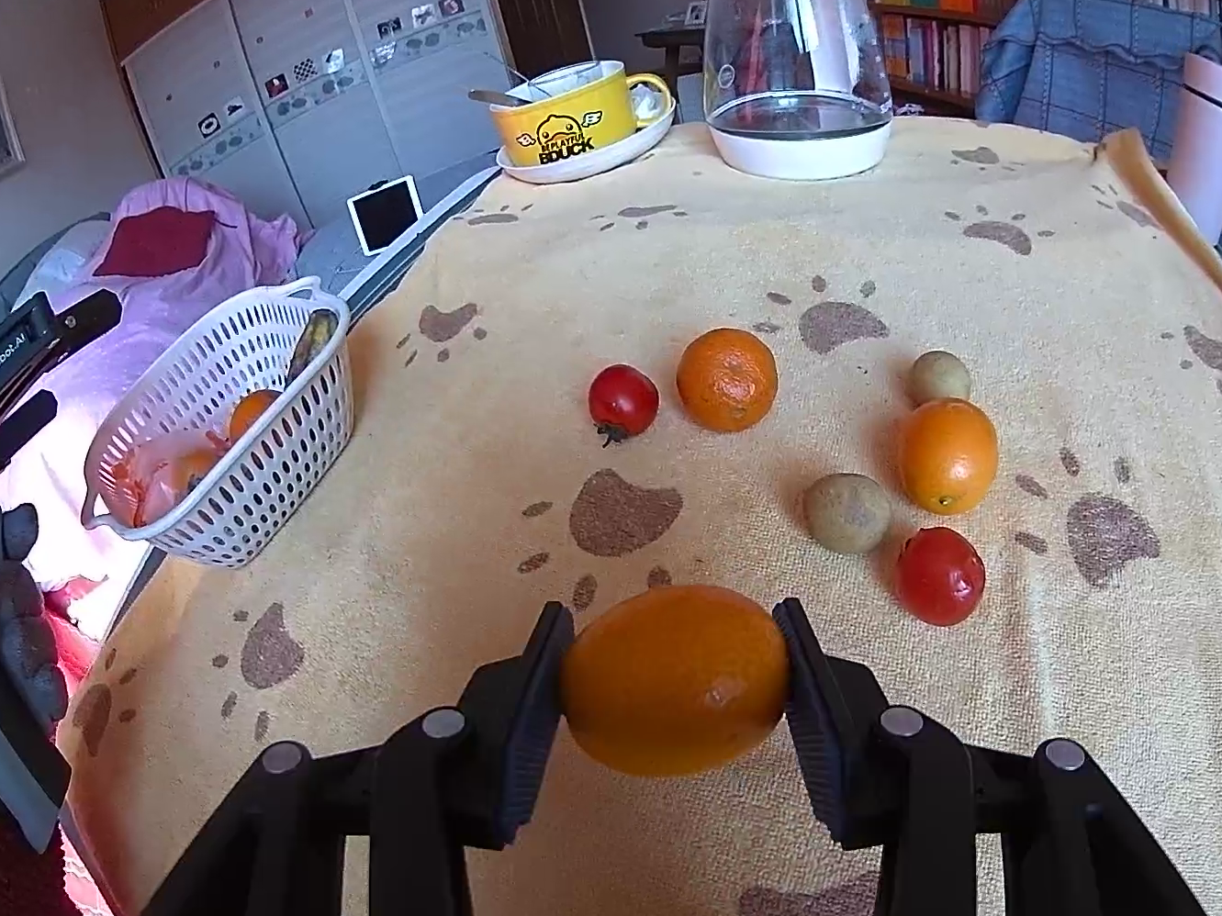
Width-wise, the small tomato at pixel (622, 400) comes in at 0.03 m.
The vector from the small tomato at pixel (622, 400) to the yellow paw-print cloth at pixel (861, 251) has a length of 0.18 m.
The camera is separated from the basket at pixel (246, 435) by 0.18 m.
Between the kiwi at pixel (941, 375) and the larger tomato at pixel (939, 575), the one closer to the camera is the larger tomato.
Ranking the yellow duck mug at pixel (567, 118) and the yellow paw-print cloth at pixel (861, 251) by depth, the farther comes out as the yellow duck mug.
